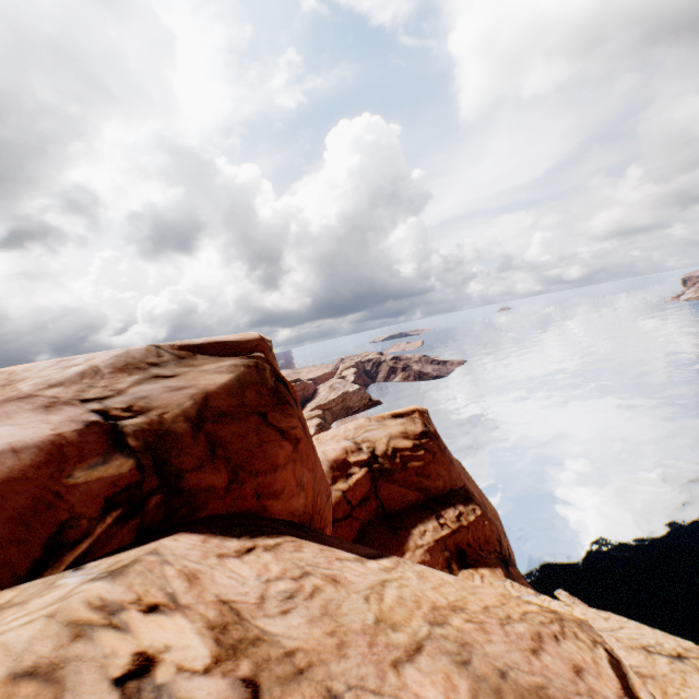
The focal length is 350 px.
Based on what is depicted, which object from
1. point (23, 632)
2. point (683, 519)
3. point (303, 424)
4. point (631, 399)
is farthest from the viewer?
point (631, 399)

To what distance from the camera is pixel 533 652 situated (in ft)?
17.4

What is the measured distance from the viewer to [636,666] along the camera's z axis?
34.2 feet

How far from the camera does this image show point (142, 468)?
20.2 ft

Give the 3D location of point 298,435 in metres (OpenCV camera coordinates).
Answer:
(-1.30, 2.20, 8.96)

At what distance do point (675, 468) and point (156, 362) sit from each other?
6094 cm

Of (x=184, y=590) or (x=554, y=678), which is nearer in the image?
(x=184, y=590)

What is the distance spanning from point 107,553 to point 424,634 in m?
4.69

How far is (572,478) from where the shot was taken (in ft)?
156

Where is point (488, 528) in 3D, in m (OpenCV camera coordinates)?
(8.24, 10.57, 20.69)

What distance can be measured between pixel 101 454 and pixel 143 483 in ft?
2.85

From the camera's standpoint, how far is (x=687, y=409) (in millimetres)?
59938

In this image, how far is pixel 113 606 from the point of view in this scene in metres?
3.78

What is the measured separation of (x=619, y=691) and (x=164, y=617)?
6.50 meters

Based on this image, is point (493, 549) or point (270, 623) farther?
point (493, 549)

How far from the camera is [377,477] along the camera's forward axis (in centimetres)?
2186

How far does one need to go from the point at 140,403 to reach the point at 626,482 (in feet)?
185

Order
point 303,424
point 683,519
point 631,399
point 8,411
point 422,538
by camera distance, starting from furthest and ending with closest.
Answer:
point 631,399, point 683,519, point 422,538, point 303,424, point 8,411

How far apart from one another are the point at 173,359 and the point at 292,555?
6023 mm

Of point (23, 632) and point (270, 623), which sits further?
point (270, 623)

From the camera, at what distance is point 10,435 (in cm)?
582

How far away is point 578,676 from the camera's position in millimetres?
5152

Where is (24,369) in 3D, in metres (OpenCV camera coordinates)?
(-7.68, 0.48, 8.26)
